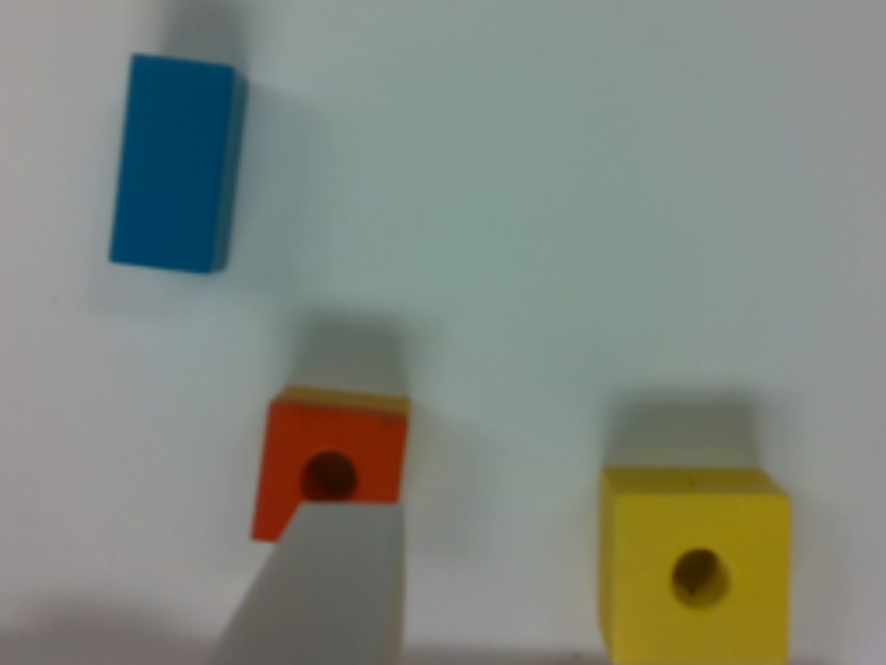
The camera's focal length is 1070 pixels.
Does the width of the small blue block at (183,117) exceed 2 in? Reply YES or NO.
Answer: NO.
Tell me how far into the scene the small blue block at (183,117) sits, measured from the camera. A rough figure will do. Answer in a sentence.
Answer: Looking through the camera, the small blue block at (183,117) is about 0.31 m away.
